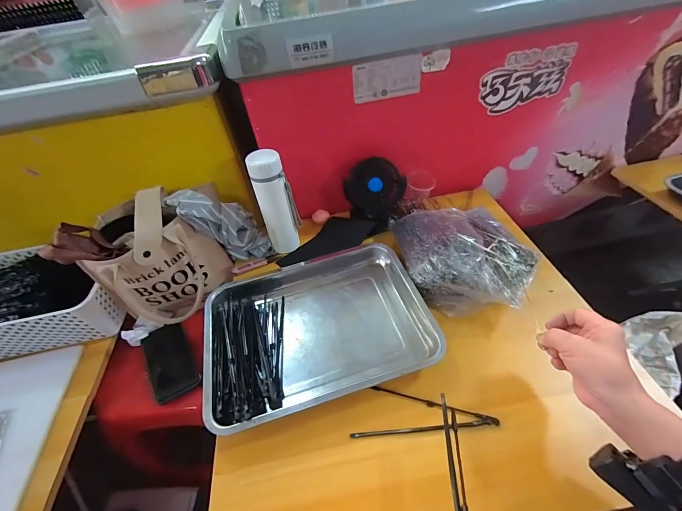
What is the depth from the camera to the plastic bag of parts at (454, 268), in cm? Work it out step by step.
Edges: (402, 259), (538, 259)
Physical size across the view ≈ 24.1 cm
Apparent size = 538 − 402 = 136 px
Focal length ≈ 320 px
Distance from the camera = focal length × physical size / apparent size = 320 × 24.1 / 136 = 56.7 cm
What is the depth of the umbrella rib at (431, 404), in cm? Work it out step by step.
Edges: (349, 435), (500, 422)
Physical size across the view ≈ 20.5 cm
Apparent size = √((500 − 349)² + (435 − 422)²) = 152 px
Distance from the camera = focal length × physical size / apparent size = 320 × 20.5 / 152 = 43.2 cm
